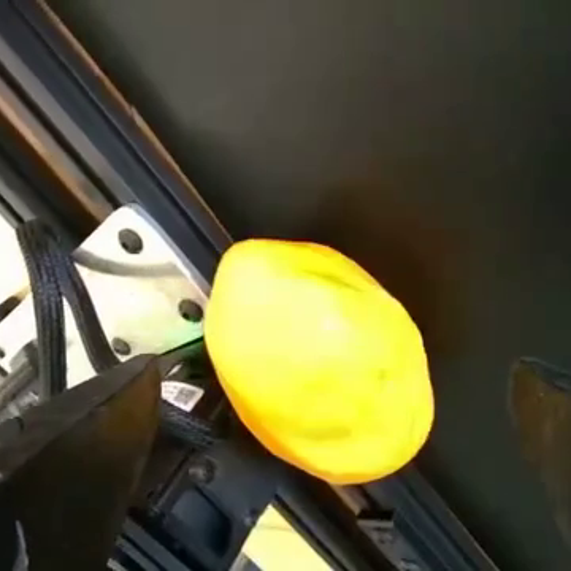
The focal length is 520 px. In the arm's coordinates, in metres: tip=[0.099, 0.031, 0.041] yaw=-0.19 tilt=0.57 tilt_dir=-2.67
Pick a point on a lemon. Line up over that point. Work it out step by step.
Lemon: pixel (314, 338)
Where the gripper would land: (343, 338)
Error right in the image: about -0.007 m
Error up in the image: about -0.001 m
Image right, in the arm's axes = (cos(yaw), sin(yaw)) = (cos(-0.19), sin(-0.19)) = (0.982, -0.189)
Image up, in the arm's axes = (-sin(yaw), cos(yaw)) = (0.189, 0.982)
Move = error right * image right + error up * image up = -0.007 * (0.982, -0.189) + (-0.001) * (0.189, 0.982) = (-0.007, 0.000) m
Goal = tip + move = (0.099, 0.031) + (-0.007, 0.000) = (0.092, 0.031) m
Distance to move = sqrt((-0.007)^2 + 0.000^2) = 0.007 m
Lined up to begin with (within 0.02 m)? 0.007 < 0.02, so yes
